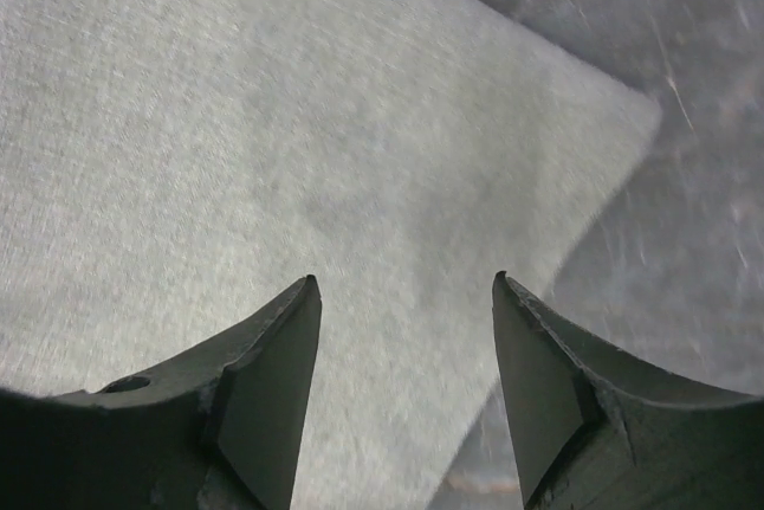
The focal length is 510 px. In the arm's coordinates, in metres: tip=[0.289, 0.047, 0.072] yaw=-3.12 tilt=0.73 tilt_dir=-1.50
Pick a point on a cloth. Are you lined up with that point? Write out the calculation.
Cloth: pixel (245, 116)
Where the gripper would land if lowered vertically: (413, 245)
Error right in the picture ≈ -0.069 m
Error up in the picture ≈ 0.053 m
Picture right, in the arm's axes = (cos(yaw), sin(yaw)) = (cos(-3.12), sin(-3.12)) = (-1.000, -0.022)
Picture up, in the arm's axes = (-sin(yaw), cos(yaw)) = (0.022, -1.000)
Move = error right × picture right + error up × picture up = -0.069 × (-1.000, -0.022) + 0.053 × (0.022, -1.000) = (0.070, -0.051) m
New position = tip + move = (0.289, 0.047) + (0.070, -0.051) = (0.359, -0.004) m
Length of the move = √(0.070² + (-0.051)²) = 0.087 m
Lined up (within 0.02 m)? 0.087 ≥ 0.02, so no
